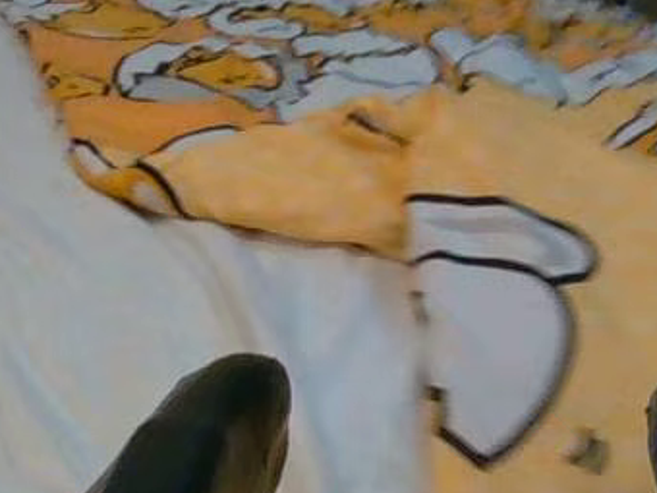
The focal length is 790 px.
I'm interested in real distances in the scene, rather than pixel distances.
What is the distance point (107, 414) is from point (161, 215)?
0.584 feet

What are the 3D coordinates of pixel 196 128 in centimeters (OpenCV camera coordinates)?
(-9.7, -8.5, 59.8)

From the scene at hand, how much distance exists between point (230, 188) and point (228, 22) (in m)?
0.438

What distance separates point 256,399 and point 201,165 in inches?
16.86

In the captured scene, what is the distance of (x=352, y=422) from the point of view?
345 mm

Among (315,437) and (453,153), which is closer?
(315,437)

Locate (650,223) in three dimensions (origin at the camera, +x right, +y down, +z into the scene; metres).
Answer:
(0.177, -0.013, 0.417)

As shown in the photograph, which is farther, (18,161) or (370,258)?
(18,161)

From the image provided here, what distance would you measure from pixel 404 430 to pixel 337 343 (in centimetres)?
6.6

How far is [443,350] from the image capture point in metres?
0.358

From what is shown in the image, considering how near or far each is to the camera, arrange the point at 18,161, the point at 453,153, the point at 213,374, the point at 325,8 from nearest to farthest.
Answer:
the point at 213,374
the point at 453,153
the point at 18,161
the point at 325,8

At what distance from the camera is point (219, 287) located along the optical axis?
1.410ft

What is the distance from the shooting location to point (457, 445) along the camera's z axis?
0.326m

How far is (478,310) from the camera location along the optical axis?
37.1 cm

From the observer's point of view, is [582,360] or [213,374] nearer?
[213,374]

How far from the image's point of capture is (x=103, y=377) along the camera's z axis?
1.193 feet

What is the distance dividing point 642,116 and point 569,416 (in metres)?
0.370

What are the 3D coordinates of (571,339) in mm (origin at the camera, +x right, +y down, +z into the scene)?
(116, 45, 362)

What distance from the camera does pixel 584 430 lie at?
33.4cm

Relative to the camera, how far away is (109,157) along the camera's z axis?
54.5 centimetres

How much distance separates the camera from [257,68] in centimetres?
73.6

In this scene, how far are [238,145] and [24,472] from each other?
0.876ft

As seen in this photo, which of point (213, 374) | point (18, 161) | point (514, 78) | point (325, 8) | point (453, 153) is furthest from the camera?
point (325, 8)
